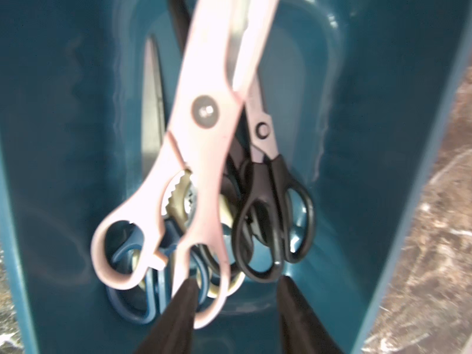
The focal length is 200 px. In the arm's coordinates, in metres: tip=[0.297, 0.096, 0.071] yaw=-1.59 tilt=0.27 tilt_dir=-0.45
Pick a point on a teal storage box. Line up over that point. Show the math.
Teal storage box: pixel (44, 154)
Where the gripper would land: (225, 228)
Gap right in the picture ~ -0.076 m
Gap up in the picture ~ 0.061 m
Picture right, in the arm's axes = (cos(yaw), sin(yaw)) = (cos(-1.59), sin(-1.59)) = (-0.019, -1.000)
Picture up, in the arm's axes = (-sin(yaw), cos(yaw)) = (1.000, -0.019)
Move = gap right * picture right + gap up * picture up = -0.076 * (-0.019, -1.000) + 0.061 * (1.000, -0.019) = (0.062, 0.075) m
New position = tip + move = (0.297, 0.096) + (0.062, 0.075) = (0.359, 0.171) m
Distance to move = sqrt(0.062**2 + 0.075**2) = 0.097 m
Lined up to begin with (within 0.02 m)? 0.097 >= 0.02, so no
